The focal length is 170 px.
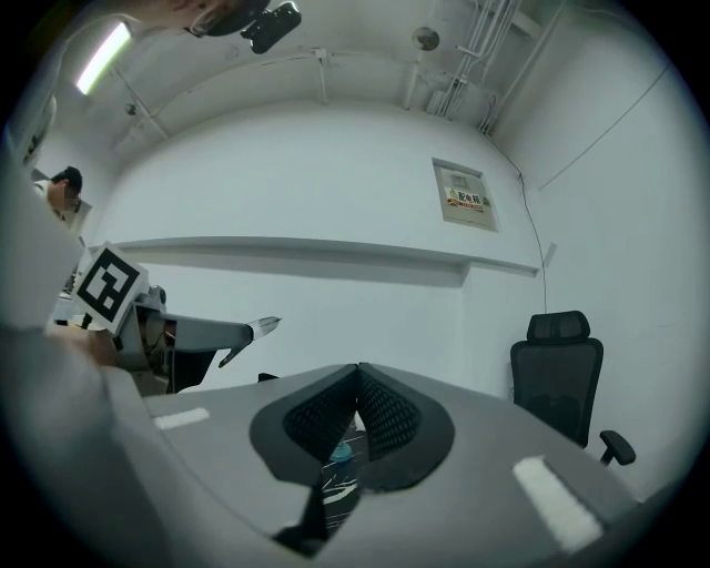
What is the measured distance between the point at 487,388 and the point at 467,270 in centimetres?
70.1

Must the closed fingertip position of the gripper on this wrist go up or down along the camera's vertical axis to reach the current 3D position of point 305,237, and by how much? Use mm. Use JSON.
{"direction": "up", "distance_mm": 269}

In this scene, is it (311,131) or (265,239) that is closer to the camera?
(265,239)

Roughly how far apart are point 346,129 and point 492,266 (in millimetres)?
1382

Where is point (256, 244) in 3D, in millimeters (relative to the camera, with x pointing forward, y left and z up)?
(874, 584, 218)

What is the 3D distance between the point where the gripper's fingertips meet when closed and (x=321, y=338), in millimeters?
787

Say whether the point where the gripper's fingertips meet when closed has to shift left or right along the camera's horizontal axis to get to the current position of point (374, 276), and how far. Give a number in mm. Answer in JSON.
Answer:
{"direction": "right", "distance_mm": 100}

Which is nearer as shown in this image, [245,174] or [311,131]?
[245,174]

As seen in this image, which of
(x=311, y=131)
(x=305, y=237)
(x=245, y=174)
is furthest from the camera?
(x=311, y=131)

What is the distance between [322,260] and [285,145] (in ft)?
2.914

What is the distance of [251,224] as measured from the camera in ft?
2.589

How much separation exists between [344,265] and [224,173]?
1098 millimetres

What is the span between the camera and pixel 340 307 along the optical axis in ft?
2.867

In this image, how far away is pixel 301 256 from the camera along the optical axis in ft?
3.026

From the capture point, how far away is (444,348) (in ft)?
2.789

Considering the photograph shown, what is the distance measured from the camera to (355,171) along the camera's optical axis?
0.888 m

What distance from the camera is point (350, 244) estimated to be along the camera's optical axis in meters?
0.825

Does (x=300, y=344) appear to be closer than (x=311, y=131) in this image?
Yes

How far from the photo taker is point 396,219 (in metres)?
0.827

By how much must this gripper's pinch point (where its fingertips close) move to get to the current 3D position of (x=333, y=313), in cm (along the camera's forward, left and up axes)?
(75.9, 12.0, -11.2)

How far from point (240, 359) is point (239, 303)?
1.065 ft

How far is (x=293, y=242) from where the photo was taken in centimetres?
83.6

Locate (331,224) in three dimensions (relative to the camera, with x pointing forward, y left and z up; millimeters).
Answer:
(802, 131, 286)

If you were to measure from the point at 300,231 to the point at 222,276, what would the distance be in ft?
1.972

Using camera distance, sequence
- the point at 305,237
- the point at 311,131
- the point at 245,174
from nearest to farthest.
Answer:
the point at 305,237 < the point at 245,174 < the point at 311,131

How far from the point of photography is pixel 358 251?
908mm

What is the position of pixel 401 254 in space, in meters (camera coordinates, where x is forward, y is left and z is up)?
(0.900, -0.240, 0.152)
